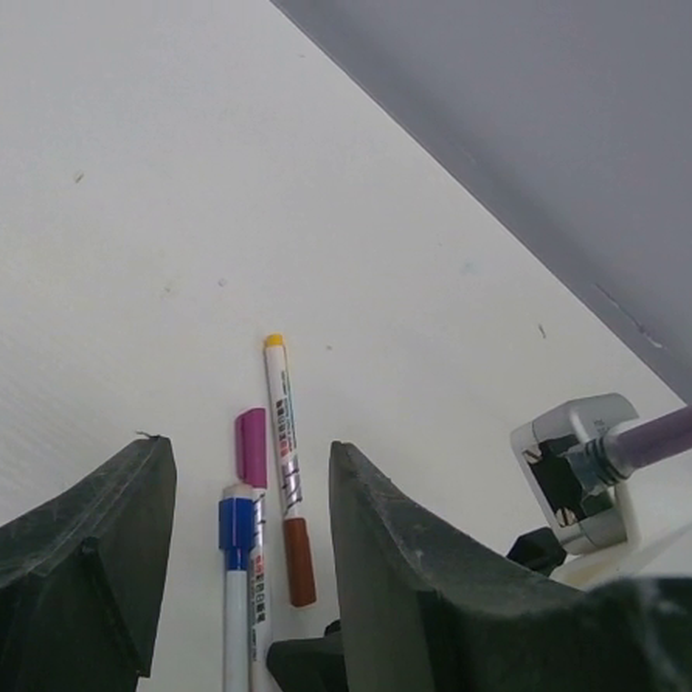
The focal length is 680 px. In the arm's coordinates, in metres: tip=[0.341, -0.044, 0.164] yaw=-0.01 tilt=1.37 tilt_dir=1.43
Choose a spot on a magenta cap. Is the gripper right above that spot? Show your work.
Magenta cap: at (249, 425)
Spot straight below the gripper: (49, 561)
Offset right in the picture ~ 0.087 m
Offset up in the picture ~ 0.076 m
Picture right, in the arm's axes = (cos(yaw), sin(yaw)) = (cos(-0.01), sin(-0.01)) = (1.000, -0.010)
Picture up, in the arm's axes = (-sin(yaw), cos(yaw)) = (0.010, 1.000)
Move = offset right * picture right + offset up * picture up = 0.087 * (1.000, -0.010) + 0.076 * (0.010, 1.000) = (0.088, 0.075) m
Target = tip + move = (0.341, -0.044) + (0.088, 0.075) = (0.429, 0.031) m
Distance to move = sqrt(0.088**2 + 0.075**2) = 0.116 m
Lined up (within 0.02 m)? 0.116 >= 0.02, so no
